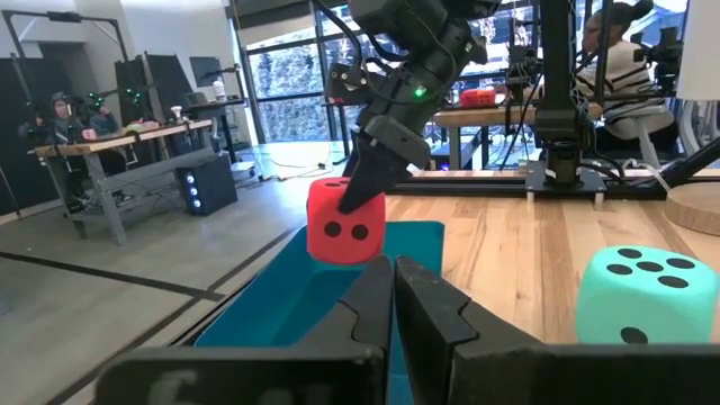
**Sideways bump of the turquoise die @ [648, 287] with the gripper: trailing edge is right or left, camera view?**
left

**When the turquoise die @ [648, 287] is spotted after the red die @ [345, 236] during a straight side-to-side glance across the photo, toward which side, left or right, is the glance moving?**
right

